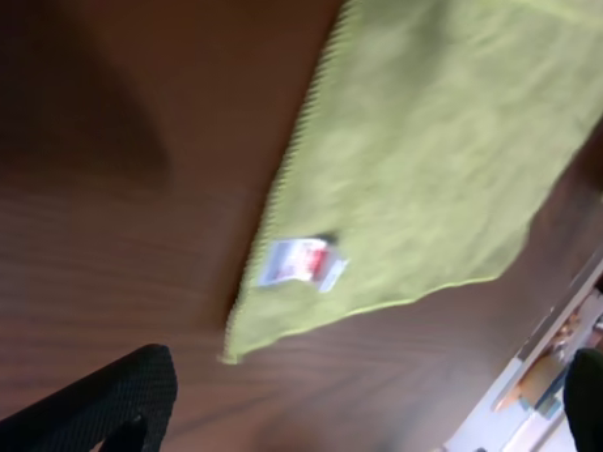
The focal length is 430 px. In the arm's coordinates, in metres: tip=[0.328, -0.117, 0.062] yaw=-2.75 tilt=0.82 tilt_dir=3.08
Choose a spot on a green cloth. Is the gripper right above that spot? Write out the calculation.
Green cloth: at (474, 73)
Spot straight below the gripper: (198, 203)
Error right in the picture ≈ 0.138 m
Error up in the picture ≈ -0.001 m
Picture right, in the arm's axes = (cos(yaw), sin(yaw)) = (cos(-2.75), sin(-2.75)) = (-0.924, -0.382)
Picture up, in the arm's axes = (-sin(yaw), cos(yaw)) = (0.382, -0.924)
Move = error right * picture right + error up * picture up = 0.138 * (-0.924, -0.382) + (-0.001) * (0.382, -0.924) = (-0.128, -0.052) m
New position = tip + move = (0.328, -0.117) + (-0.128, -0.052) = (0.200, -0.169) m
Distance to move = sqrt((-0.128)^2 + (-0.052)^2) = 0.138 m
Lined up (within 0.02 m)? 0.138 >= 0.02, so no
